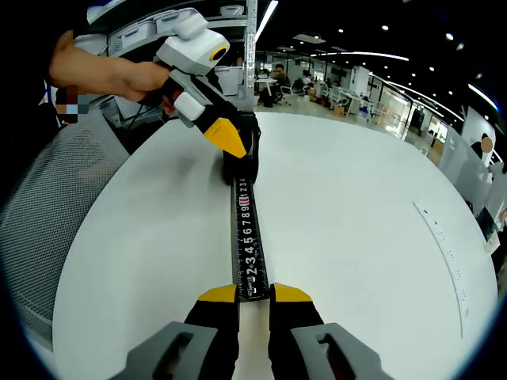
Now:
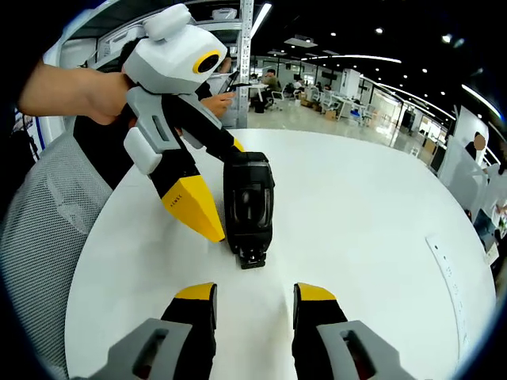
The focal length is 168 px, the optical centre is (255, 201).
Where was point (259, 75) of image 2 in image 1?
[269, 70]
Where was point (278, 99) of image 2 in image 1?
[287, 94]
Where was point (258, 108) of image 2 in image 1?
[267, 102]
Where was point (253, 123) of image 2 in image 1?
hidden
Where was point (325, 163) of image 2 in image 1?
[317, 139]
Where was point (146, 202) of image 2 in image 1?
[159, 165]
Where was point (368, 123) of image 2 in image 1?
[377, 121]
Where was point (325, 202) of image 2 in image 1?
[311, 164]
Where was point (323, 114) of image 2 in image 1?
[332, 110]
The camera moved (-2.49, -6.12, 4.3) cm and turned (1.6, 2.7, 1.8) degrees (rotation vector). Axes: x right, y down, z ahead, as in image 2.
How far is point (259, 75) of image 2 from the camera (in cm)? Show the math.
Match in image 1: (269, 70)
Lens distortion: too large to triangulate
Depth by eye ≈ 412.3 cm
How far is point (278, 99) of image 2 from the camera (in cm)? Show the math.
Match in image 1: (287, 94)
Lens distortion: too large to triangulate
Depth by eye ≈ 406.3 cm
